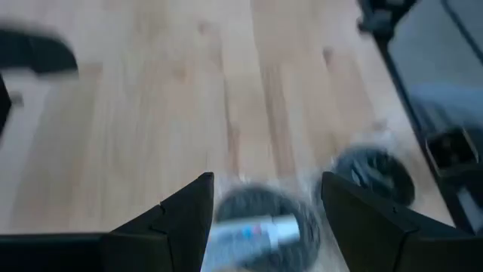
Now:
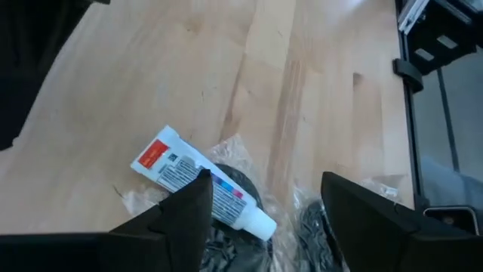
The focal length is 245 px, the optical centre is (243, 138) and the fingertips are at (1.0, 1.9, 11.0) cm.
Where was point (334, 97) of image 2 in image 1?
[311, 78]
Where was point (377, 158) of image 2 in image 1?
[366, 111]
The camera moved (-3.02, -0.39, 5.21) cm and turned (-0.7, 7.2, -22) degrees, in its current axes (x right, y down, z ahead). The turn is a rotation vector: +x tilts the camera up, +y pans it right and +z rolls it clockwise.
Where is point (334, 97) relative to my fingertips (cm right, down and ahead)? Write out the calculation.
Match in image 1: (311, 78)
Lens distortion: small
Corrected for the turn = (311, 78) rotated by (0.7, -7.2, 22) degrees = (297, 100)
Disparity in x = 297 − 334 = -37 px
Pixels from centre = 297 − 243 = 54 px
Depth = (focal length × move right − pixels from centre × move ahead) ÷ disparity = (245 × (-3.02) − 54 × 5.21) ÷ (-37) = (-739.9 − 281.34) ÷ (-37) = -1021.24 ÷ (-37) = 27.6 cm
Right of the camera = (x − centre x) × depth ÷ focal length = (334 − 243) × 27.6 ÷ 245 = 10.3 cm
Down from the camera = (y − centre y) × depth ÷ focal length = (97 − 138) × 27.6 ÷ 245 = -4.6 cm
Offset = (right, down, depth) − fingertips = (10.3, -4.6, 27.6) − (1.0, 1.9, 11.0) = (9.3, -6.5, 16.6) cm
Is that point where the fingertips would close? no
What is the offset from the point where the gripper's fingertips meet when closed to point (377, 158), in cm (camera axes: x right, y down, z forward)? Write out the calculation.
Match in image 1: (366, 111)
Lens distortion: small
Corrected for the turn = (366, 111) rotated by (0.7, -7.2, 22) degrees = (332, 149)
Disparity in x = 332 − 377 = -45 px
Pixels from centre = 332 − 243 = 89 px
Depth = (focal length × move right − pixels from centre × move ahead) ÷ disparity = (245 × (-3.02) − 89 × 5.21) ÷ (-45) = (-739.9 − 463.69) ÷ (-45) = -1203.59 ÷ (-45) = 26.7 cm
Right of the camera = (x − centre x) × depth ÷ focal length = (377 − 243) × 26.7 ÷ 245 = 14.6 cm
Down from the camera = (y − centre y) × depth ÷ focal length = (158 − 138) × 26.7 ÷ 245 = 2.2 cm
Offset = (right, down, depth) − fingertips = (14.6, 2.2, 26.7) − (1.0, 1.9, 11.0) = (13.6, 0.3, 15.7) cm
Is that point where the fingertips would close? no
